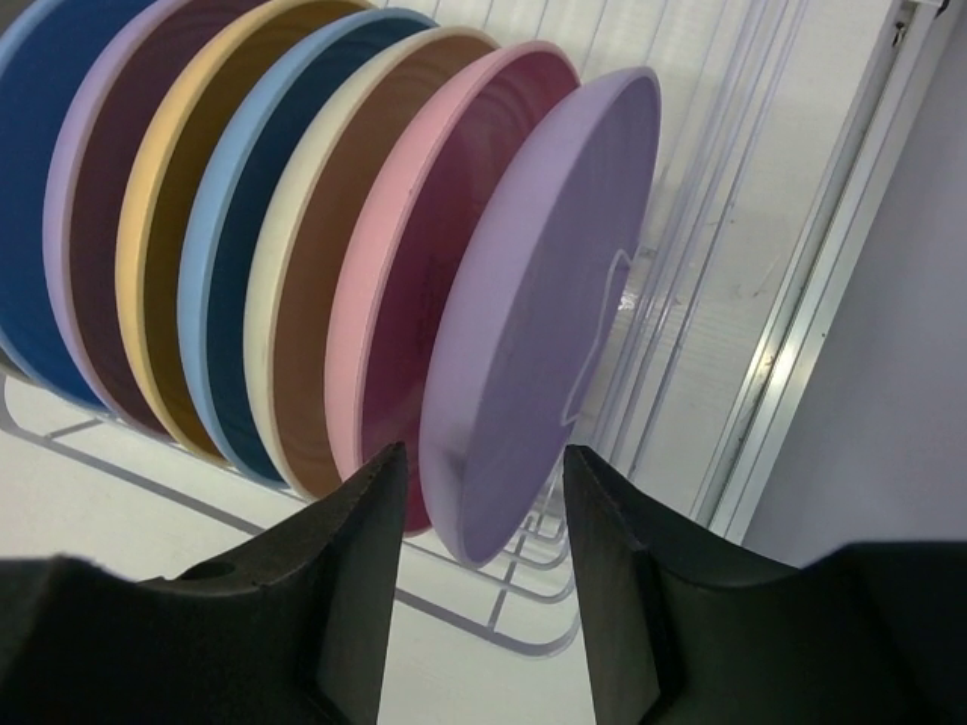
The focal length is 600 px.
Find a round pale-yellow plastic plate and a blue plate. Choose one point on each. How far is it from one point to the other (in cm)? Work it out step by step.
Round pale-yellow plastic plate: at (334, 166), depth ≈ 16.4 cm
Blue plate: at (260, 139), depth ≈ 16.5 cm
Gap across the image ≈ 2.2 cm
Depth gap = 16.5 - 16.4 = 0.1 cm
Total distance = sqrt(gap across the image^2 + depth gap^2) = sqrt(2.2^2 + 0.1^2) = 2.2 cm
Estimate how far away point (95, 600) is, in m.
0.036
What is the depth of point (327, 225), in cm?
16.8
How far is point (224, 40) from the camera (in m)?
0.174
